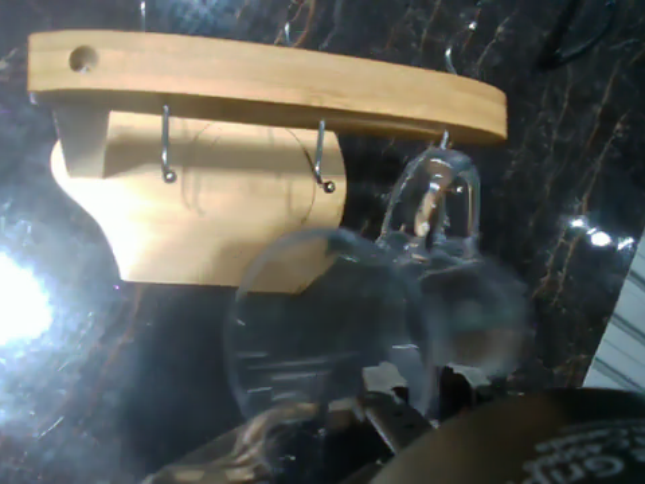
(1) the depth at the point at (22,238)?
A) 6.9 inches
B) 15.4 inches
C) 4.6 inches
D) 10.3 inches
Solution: B)
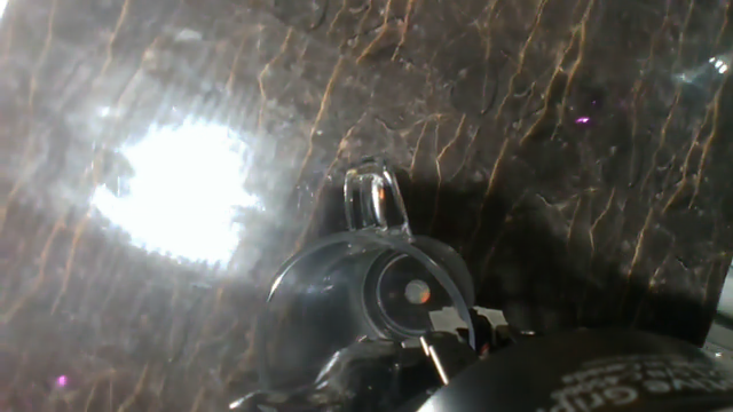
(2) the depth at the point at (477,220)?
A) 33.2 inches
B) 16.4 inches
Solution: B)
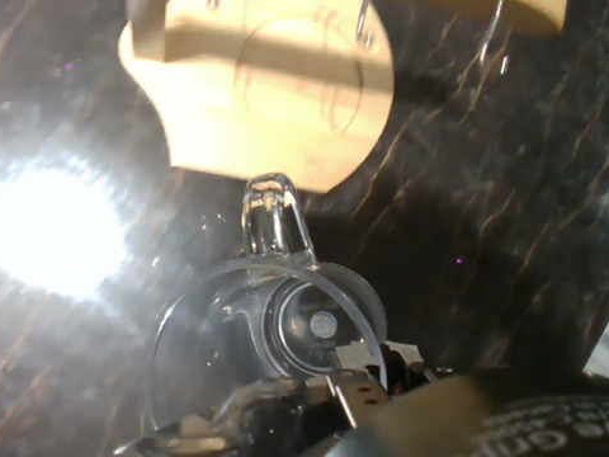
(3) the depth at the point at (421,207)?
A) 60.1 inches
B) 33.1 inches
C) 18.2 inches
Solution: C)
